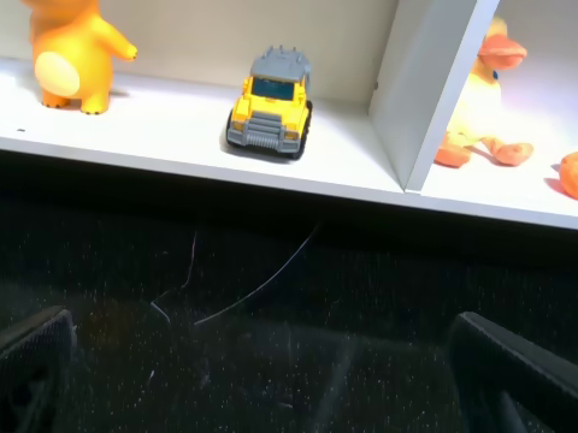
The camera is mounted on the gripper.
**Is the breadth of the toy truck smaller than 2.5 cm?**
nope

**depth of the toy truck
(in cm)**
approx. 29 cm

